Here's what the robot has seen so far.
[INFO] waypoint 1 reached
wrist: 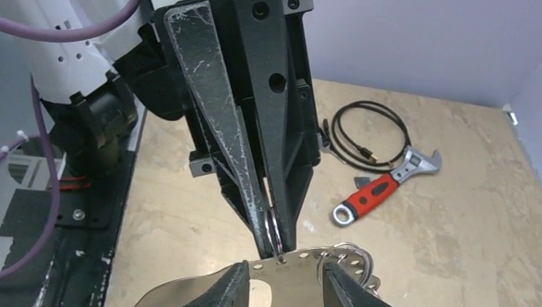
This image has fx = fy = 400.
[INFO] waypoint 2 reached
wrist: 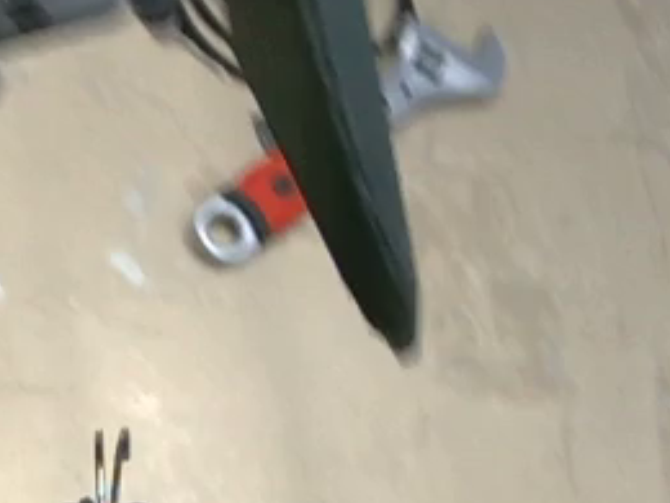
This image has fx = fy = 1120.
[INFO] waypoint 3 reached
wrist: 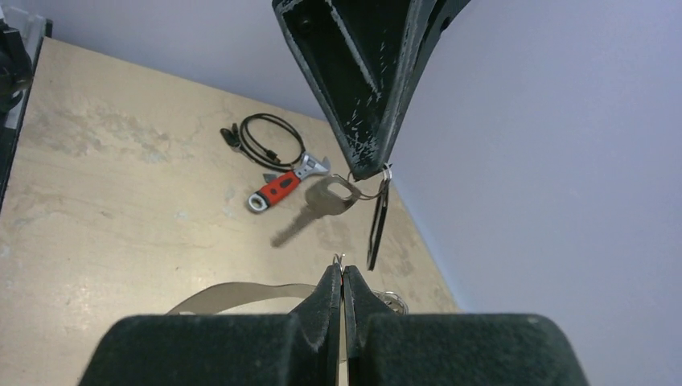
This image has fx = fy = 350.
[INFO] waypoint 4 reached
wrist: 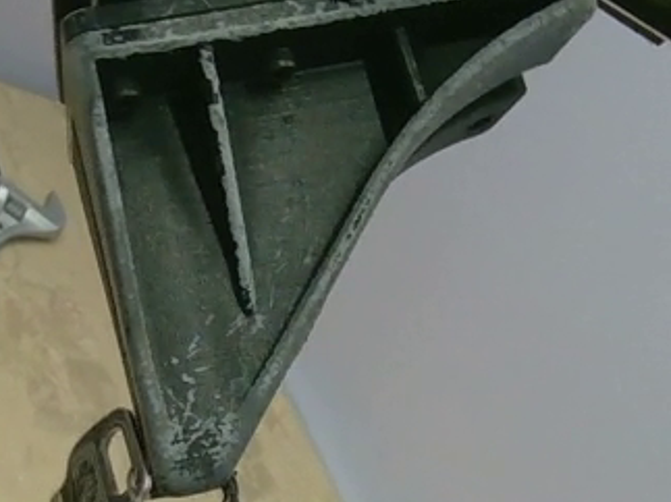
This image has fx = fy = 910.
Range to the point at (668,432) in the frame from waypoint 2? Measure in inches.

24.5 in

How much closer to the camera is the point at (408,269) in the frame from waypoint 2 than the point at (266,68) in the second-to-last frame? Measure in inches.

24.3 in

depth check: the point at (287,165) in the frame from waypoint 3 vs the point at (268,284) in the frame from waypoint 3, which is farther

The point at (287,165) in the frame from waypoint 3

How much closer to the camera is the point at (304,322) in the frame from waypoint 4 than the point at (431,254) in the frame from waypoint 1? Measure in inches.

16.0 in

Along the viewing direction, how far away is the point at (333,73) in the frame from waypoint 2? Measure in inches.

5.5 in

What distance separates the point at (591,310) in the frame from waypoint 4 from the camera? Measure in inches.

28.9 in

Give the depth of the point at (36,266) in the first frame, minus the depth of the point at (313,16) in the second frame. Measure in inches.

12.5 in

